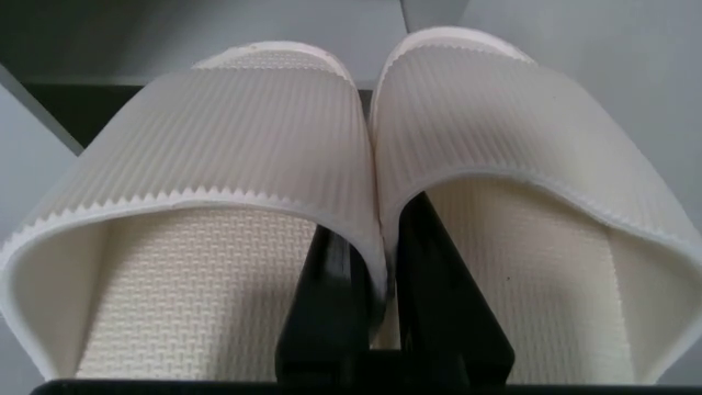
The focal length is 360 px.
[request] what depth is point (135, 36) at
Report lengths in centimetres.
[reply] 38
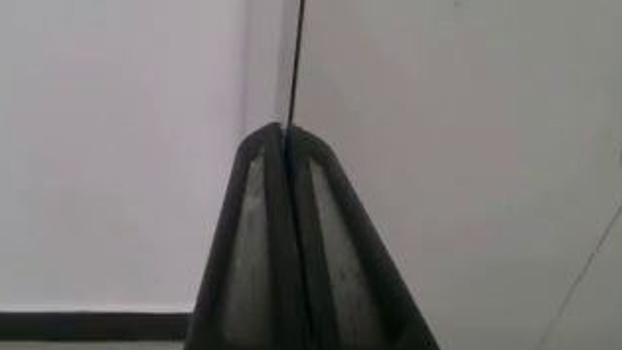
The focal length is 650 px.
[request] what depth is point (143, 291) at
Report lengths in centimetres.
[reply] 88
